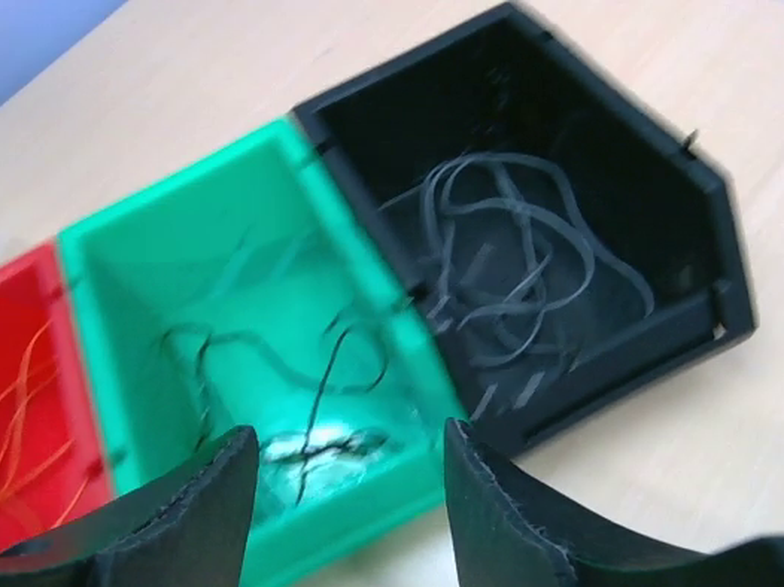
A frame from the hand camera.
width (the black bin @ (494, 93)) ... 0.12 m
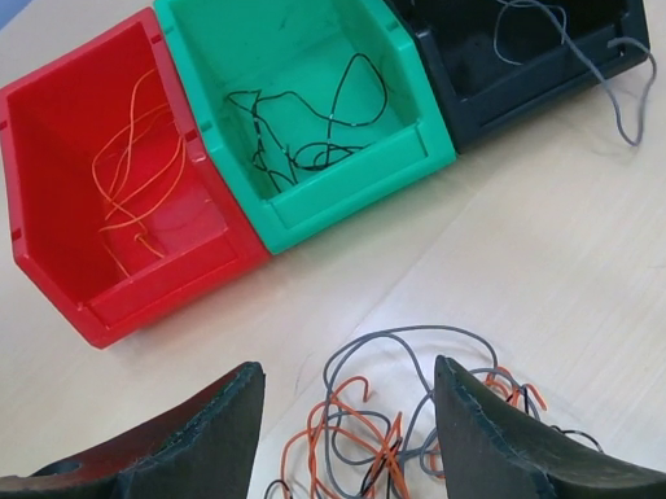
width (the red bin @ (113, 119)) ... 0.12 m
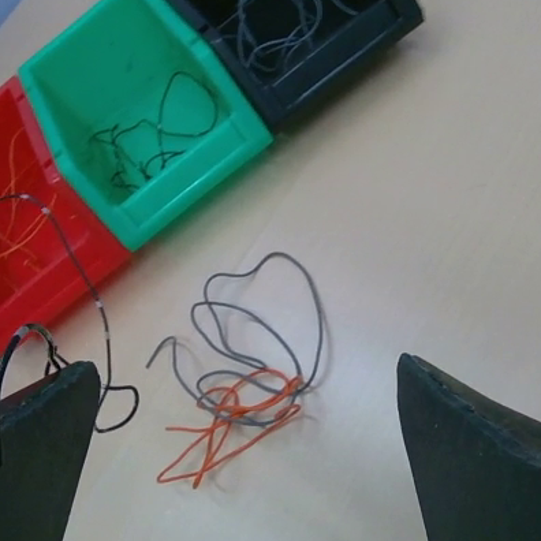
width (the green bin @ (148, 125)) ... 0.12 m
